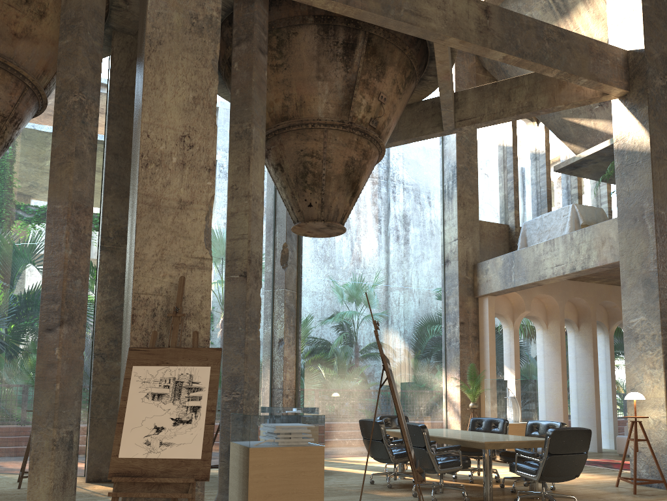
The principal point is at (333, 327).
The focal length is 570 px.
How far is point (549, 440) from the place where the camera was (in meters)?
5.88

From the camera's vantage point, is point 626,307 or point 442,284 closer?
point 626,307

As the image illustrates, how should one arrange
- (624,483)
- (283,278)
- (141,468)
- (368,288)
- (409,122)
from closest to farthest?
1. (141,468)
2. (624,483)
3. (409,122)
4. (283,278)
5. (368,288)

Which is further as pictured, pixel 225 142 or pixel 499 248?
pixel 225 142

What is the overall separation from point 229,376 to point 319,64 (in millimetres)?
4304

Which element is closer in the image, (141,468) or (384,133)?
(141,468)

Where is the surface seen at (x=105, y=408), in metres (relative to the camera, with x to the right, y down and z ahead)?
(-3.16, 1.11, 7.92)

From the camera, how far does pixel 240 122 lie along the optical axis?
667 cm

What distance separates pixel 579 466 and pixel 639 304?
3.18 m

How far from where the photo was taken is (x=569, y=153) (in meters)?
14.0

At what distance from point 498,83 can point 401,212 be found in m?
46.9

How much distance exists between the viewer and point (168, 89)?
4815mm

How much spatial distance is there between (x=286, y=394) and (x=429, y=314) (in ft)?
154

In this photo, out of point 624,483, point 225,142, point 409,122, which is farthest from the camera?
point 225,142

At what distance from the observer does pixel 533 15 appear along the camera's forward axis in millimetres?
11577

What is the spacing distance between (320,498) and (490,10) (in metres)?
6.53

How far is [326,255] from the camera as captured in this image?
5099cm

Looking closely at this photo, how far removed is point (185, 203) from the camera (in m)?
4.77

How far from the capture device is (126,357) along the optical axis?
15.7 ft

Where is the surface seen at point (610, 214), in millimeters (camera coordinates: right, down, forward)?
(6797, -2785, 14038)

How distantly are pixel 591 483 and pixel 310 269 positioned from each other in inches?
1769

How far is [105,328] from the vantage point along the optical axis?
793cm

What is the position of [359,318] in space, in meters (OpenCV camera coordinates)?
(2.27, -0.80, 49.29)
